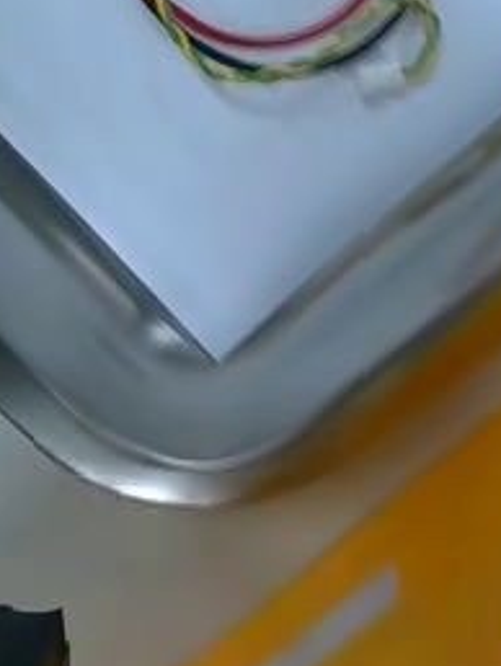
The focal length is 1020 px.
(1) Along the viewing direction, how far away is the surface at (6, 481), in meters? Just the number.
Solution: 0.231
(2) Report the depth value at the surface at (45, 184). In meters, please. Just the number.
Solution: 0.199
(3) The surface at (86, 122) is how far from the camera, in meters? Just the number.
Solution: 0.194
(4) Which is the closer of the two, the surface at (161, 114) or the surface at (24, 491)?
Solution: surface at (161, 114)
